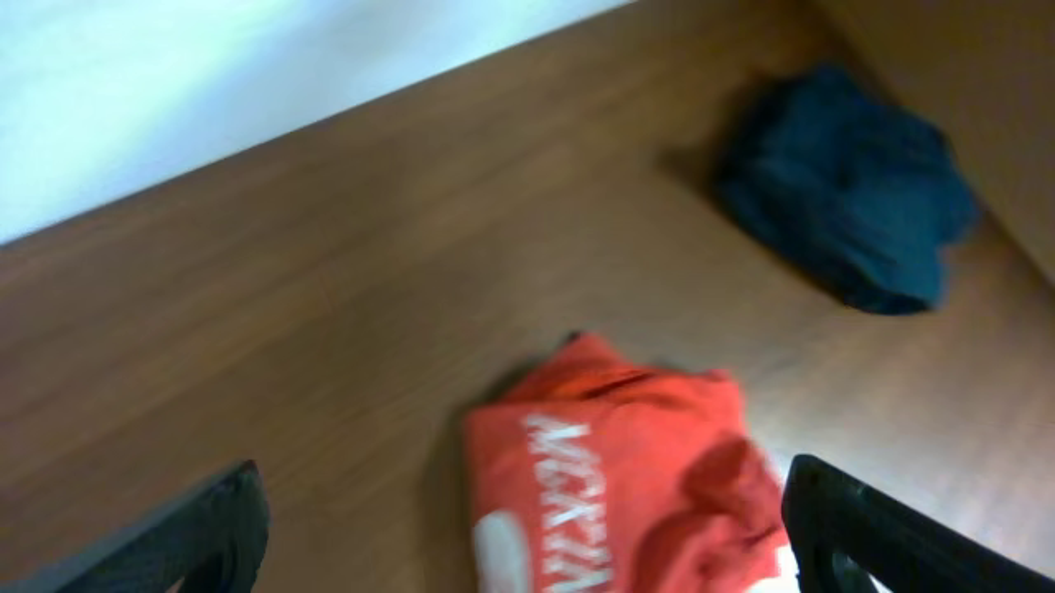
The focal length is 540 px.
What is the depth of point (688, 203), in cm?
54.4
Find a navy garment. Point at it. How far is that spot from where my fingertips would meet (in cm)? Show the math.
Where the fingertips would meet: pixel (523, 486), depth ≈ 9.5 cm
Navy garment: pixel (841, 183), depth ≈ 50.5 cm
Forward = object depth - fingertip depth = 50.5 - 9.5 = 41.0 cm
Right of the fingertips ≈ 29.8 cm
Down from the fingertips ≈ -14.2 cm
Total distance = √(forward² + right² + down²) = √(41.0² + 29.8² + (-14.2)²) = 52.6 cm
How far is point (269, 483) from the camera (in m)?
0.358
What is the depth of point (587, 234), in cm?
49.6
